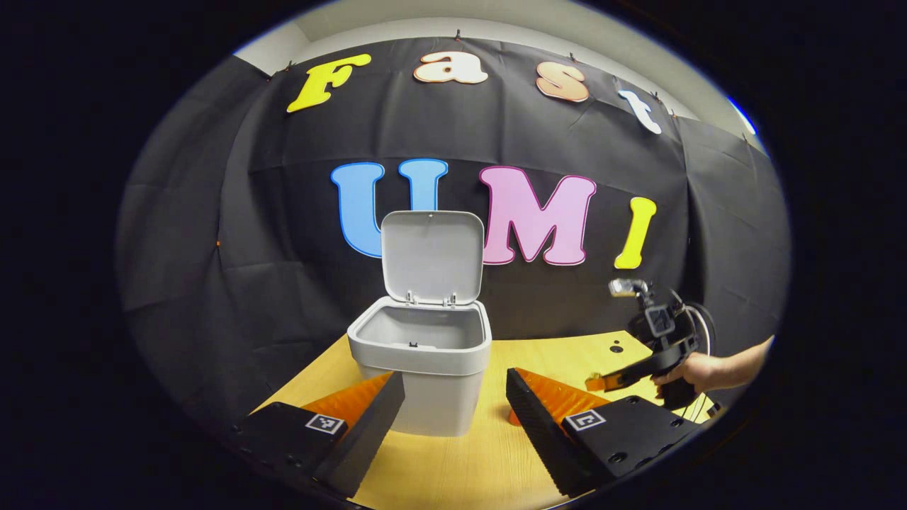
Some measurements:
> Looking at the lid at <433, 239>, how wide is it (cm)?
~20.0 cm.
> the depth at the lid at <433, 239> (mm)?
~429 mm.
